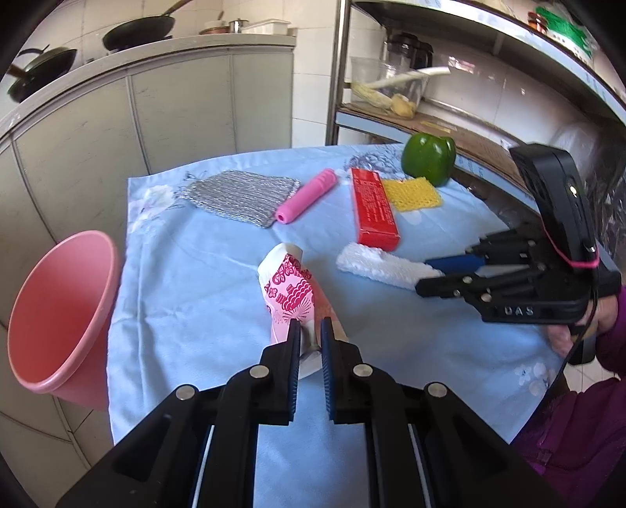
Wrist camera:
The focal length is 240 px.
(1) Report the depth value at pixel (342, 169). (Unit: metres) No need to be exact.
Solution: 0.35
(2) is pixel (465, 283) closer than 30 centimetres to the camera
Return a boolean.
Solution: true
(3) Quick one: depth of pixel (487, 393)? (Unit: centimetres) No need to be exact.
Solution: 13
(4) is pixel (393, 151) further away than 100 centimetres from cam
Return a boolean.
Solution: false
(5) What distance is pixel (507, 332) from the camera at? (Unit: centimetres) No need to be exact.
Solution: 17
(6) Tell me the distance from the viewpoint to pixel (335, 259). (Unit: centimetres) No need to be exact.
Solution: 23
